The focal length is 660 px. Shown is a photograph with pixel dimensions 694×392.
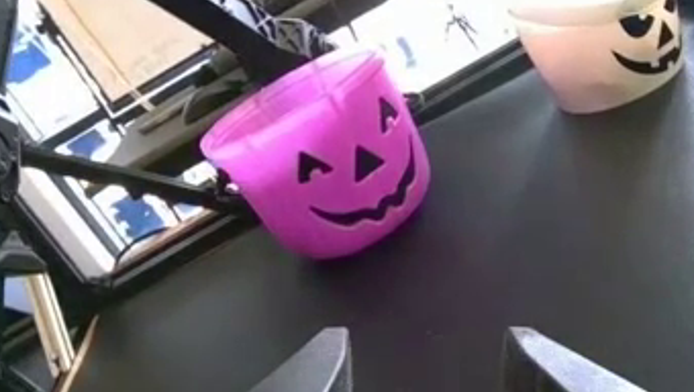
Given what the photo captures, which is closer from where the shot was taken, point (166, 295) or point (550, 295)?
point (550, 295)

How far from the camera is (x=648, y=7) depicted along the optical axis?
0.505 meters

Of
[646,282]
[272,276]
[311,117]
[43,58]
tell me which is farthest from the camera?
[43,58]

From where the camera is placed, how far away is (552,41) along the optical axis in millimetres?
537

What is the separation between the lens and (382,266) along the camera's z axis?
505mm

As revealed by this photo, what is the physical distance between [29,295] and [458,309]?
53.0 cm

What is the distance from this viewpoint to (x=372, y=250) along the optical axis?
539 millimetres

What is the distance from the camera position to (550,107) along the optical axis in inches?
23.95

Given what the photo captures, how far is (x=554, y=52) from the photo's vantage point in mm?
541

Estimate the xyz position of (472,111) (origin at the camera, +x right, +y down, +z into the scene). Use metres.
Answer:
(0.135, -0.090, 0.711)

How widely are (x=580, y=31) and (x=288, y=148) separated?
0.243 meters

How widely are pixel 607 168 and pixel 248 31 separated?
1.189 ft

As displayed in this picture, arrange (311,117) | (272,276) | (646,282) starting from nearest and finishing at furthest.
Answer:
(646,282), (311,117), (272,276)

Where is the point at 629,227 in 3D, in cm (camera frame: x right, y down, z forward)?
(16.8, 1.9, 38.6)

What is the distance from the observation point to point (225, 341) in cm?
53.1

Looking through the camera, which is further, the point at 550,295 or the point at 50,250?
the point at 50,250

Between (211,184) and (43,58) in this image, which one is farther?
(43,58)

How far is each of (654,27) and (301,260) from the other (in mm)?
348

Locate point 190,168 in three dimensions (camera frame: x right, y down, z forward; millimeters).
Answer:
(-265, -46, 1153)

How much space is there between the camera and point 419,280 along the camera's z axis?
0.459 meters

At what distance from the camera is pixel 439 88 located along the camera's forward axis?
76.2 cm

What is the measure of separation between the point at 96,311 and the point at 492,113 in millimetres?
491

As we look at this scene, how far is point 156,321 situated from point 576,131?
427 millimetres
